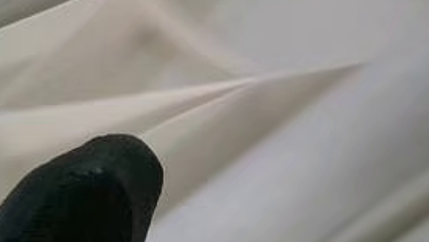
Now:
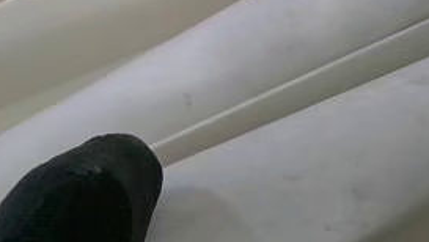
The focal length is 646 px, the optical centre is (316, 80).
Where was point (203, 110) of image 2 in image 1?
out of view
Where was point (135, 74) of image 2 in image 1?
out of view
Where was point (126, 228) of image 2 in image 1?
on the gripper
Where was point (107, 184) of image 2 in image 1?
on the gripper
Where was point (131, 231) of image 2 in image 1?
on the gripper
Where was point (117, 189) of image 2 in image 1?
on the gripper
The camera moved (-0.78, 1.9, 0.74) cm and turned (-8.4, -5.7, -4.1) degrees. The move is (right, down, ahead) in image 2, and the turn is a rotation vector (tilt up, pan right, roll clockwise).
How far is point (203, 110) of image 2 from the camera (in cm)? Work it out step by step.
In image 1: out of view, so can't triangulate
Depth: about 13.6 cm
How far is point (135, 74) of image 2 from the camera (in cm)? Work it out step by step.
In image 1: out of view, so can't triangulate
Depth: about 14.0 cm
